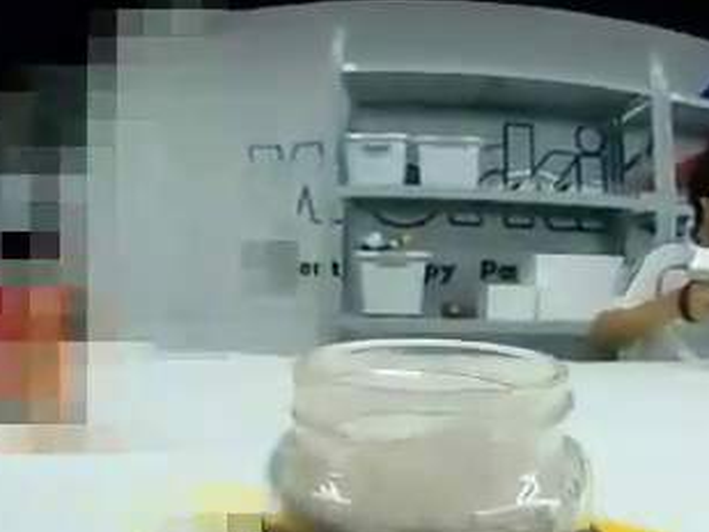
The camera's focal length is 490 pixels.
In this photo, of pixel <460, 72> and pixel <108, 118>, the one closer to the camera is pixel <460, 72>.
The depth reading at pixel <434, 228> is 2.60m.
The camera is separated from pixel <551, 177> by 2.51m.
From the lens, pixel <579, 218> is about 2.48m away.
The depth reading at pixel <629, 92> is 1.96m.
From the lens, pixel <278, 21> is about 2.74m away.
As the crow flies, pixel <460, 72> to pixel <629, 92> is 0.84m.
